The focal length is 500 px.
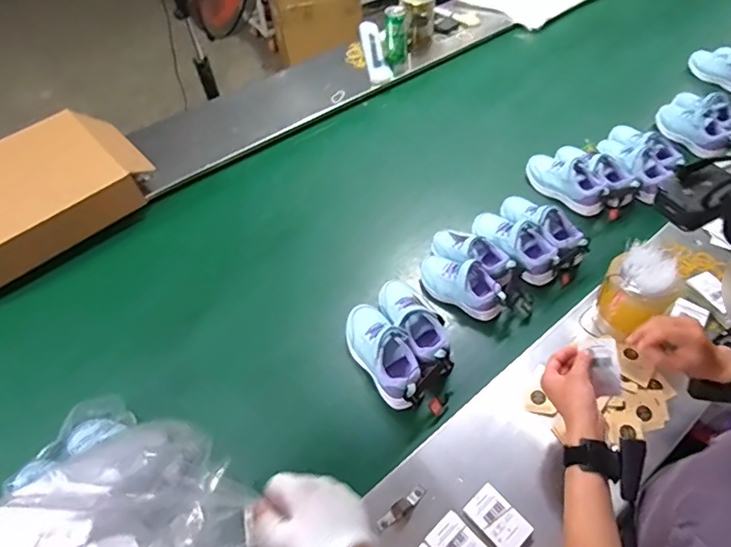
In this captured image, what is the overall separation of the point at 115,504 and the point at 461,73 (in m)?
1.257

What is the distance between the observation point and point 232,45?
2.646 meters

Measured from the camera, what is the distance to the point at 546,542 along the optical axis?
0.633 meters

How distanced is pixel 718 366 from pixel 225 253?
862 millimetres

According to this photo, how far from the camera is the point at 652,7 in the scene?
1.432m

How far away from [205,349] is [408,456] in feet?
1.359

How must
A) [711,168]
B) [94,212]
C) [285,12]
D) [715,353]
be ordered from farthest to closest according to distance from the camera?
[285,12], [94,212], [715,353], [711,168]

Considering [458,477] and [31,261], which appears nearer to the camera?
[458,477]

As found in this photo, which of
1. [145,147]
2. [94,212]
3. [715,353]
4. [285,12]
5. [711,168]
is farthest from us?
[285,12]

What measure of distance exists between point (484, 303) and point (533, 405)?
0.605 ft

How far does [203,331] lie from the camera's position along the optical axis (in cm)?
93.6

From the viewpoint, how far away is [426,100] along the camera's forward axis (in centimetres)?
130.1

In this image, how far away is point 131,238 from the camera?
1.056 meters

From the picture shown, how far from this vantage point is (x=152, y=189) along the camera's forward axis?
1140 millimetres

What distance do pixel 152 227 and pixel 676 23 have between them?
1.552 metres

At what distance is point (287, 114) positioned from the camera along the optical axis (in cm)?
122.2

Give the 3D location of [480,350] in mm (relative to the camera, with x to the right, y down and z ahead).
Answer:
(198, 131, 838)

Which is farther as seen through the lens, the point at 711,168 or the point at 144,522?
the point at 144,522

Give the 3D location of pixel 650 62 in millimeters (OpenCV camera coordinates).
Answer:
(792, -586, 1290)

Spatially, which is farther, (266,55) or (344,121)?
(266,55)

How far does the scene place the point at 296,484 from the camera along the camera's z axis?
0.489 meters

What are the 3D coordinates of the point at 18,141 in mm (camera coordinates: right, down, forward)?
(-702, -272, 1069)

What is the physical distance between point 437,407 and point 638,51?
3.958ft
